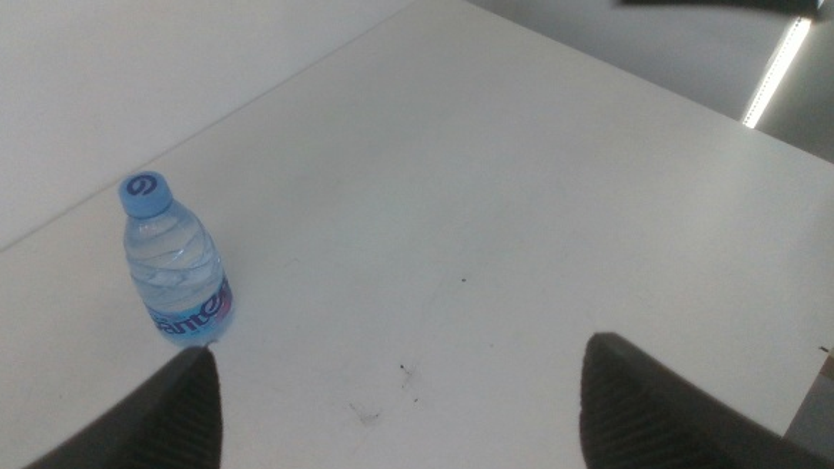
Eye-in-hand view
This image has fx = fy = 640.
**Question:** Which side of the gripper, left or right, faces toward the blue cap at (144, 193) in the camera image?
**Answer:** Left

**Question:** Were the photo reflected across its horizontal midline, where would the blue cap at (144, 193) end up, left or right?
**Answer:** Left

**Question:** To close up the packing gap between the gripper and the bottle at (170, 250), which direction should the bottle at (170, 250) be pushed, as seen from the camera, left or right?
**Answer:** Right

